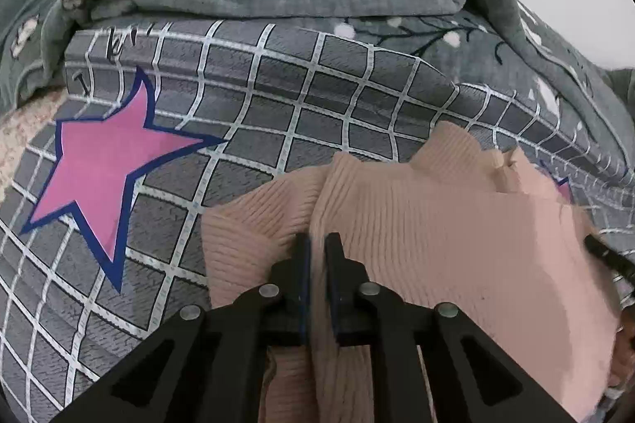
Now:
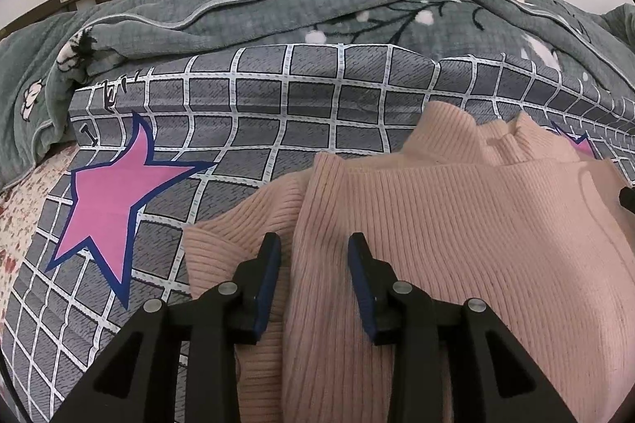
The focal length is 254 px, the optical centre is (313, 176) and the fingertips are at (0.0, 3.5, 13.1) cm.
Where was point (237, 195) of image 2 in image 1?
[250, 180]
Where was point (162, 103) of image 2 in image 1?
[173, 65]
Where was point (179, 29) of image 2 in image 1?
out of view
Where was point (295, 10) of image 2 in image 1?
out of view
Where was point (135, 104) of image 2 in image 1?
[143, 60]
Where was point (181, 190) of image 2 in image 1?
[188, 165]
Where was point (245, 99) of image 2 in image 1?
[265, 79]
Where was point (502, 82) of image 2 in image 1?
[506, 115]
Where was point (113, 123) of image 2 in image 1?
[112, 76]
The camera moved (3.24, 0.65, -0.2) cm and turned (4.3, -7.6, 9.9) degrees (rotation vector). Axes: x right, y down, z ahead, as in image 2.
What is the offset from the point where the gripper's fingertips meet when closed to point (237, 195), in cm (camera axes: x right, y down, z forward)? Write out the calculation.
Same point in image 1: (250, 180)
Lens distortion: small
With the camera's turn undone = (250, 180) rotated by (-4.3, 7.6, -9.9) degrees = (288, 206)
Shift in x = 288 − 237 = 51 px
Pixels from centre = 288 − 313 = -25 px
Depth = (focal length × move right − pixels from centre × move ahead) / shift = (254 × 3.24 − (-25) × (-0.2)) / 51 = (822.96 − 5) / 51 = 817.96 / 51 = 16.0 cm
Right of the camera ≈ -5.0 cm
Down from the camera ≈ 1.2 cm
Offset = (right, down, depth) − fingertips = (-5.0, 1.2, 16.0) − (0.0, 3.5, 13.1) = (-5.0, -2.3, 2.9) cm
Between the fingers? no
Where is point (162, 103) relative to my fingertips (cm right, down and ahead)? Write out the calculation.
Same point in image 1: (173, 65)
Lens distortion: significant, but it mostly cancels in the depth
With the camera's turn undone = (173, 65) rotated by (-4.3, 7.6, -9.9) degrees = (203, 114)
Shift in x = 203 − 162 = 41 px
Pixels from centre = 203 − 313 = -110 px
Depth = (focal length × move right − pixels from centre × move ahead) / shift = (254 × 3.24 − (-110) × (-0.2)) / 41 = (822.96 − 22) / 41 = 800.96 / 41 = 19.5 cm
Right of the camera ≈ -13.8 cm
Down from the camera ≈ -6.6 cm
Offset = (right, down, depth) − fingertips = (-13.8, -6.6, 19.5) − (0.0, 3.5, 13.1) = (-13.8, -10.1, 6.4) cm
Between the fingers? no
